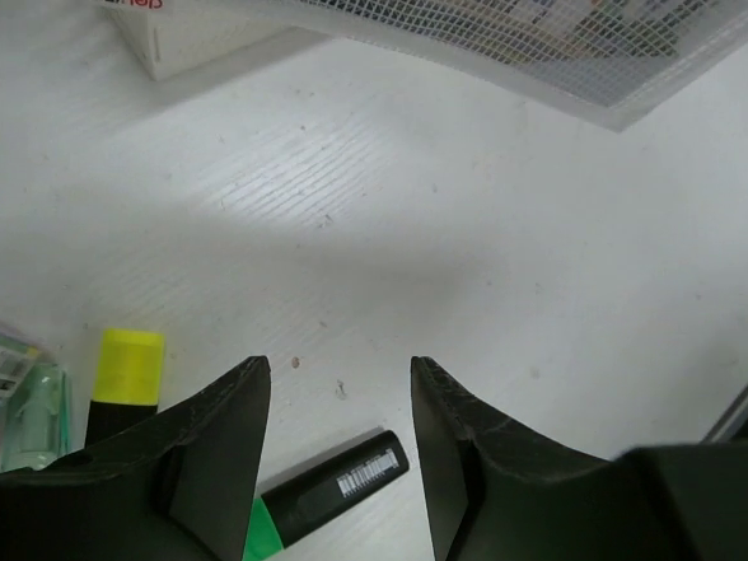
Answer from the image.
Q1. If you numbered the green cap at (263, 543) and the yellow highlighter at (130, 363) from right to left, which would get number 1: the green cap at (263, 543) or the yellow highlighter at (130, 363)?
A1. The green cap.

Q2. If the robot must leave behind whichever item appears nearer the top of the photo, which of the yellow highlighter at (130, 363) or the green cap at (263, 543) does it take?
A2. The green cap.

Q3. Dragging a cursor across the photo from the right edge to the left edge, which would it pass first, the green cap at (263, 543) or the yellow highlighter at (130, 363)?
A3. The green cap.

